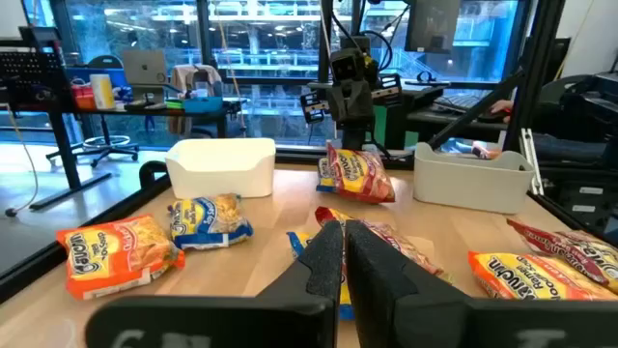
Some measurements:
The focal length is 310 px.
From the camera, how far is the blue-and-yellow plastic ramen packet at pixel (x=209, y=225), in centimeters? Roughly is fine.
44 cm
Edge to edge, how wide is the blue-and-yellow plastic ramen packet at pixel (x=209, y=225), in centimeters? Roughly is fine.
10 cm
